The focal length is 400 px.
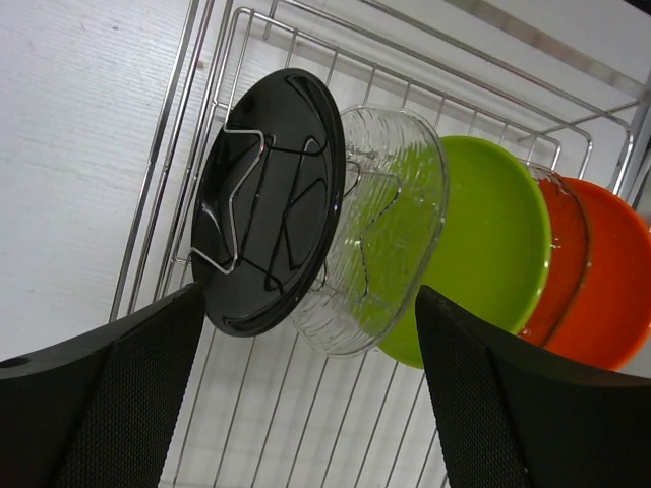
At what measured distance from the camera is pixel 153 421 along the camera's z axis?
10.5cm

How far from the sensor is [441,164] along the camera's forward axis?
0.626ft

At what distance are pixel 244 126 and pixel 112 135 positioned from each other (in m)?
0.101

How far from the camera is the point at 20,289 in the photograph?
27.2cm

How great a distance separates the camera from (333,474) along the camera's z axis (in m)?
0.365

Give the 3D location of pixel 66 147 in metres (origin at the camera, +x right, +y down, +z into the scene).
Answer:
(-0.173, -0.068, 0.263)

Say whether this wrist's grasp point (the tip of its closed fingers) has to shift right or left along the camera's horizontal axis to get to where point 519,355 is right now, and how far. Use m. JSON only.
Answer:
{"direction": "right", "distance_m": 0.047}

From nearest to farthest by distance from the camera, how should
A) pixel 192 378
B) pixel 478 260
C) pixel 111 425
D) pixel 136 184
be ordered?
pixel 111 425, pixel 478 260, pixel 136 184, pixel 192 378

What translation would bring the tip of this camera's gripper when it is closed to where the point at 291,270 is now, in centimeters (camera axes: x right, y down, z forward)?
(-1.0, -0.7, 3.8)

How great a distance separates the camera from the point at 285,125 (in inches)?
8.17

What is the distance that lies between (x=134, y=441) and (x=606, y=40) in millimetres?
456

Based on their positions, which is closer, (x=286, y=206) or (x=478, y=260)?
(x=286, y=206)

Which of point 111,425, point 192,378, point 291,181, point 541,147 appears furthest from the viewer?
point 541,147

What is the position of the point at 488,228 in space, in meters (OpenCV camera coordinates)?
(0.096, -0.013, 0.234)

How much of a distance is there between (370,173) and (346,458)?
10.89 inches

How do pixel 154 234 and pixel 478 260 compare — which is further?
pixel 154 234

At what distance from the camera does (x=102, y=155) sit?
26.9cm

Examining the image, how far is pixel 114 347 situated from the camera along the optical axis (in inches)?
3.39

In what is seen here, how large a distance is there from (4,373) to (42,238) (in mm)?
248

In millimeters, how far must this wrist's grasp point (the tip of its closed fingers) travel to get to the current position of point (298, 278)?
33

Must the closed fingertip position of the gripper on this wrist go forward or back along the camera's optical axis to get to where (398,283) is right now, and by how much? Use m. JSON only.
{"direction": "forward", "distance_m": 0.053}

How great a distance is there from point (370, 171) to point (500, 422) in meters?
0.160

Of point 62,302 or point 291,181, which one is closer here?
point 291,181

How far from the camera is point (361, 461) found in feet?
1.213

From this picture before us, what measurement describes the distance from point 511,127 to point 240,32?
23.4cm

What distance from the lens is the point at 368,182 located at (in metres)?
0.217

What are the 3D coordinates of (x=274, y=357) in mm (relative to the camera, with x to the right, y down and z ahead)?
(-43, 88, 328)
